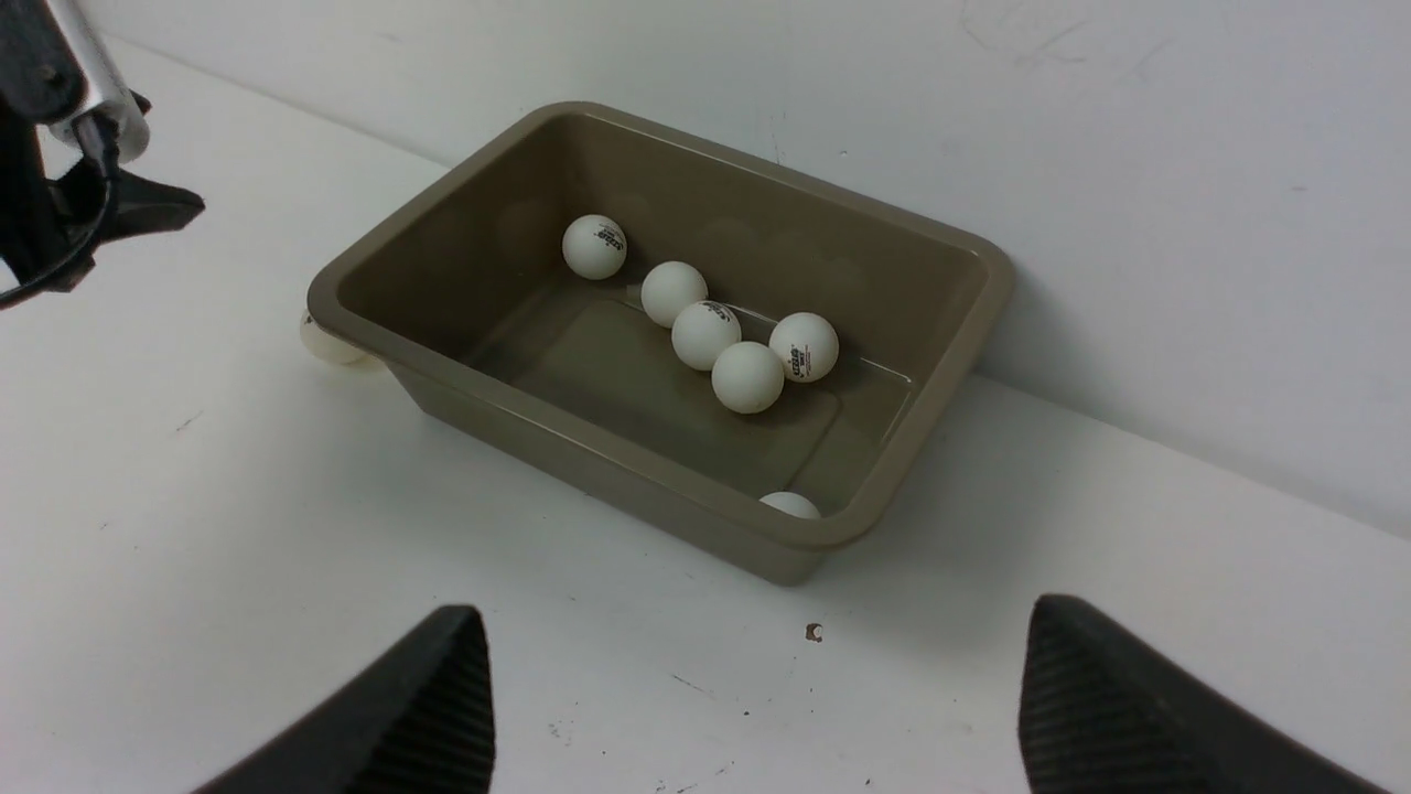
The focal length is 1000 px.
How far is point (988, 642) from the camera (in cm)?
47.6
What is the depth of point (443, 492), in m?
0.534
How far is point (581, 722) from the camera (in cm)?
44.7
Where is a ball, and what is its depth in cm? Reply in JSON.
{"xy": [595, 240], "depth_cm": 61.9}
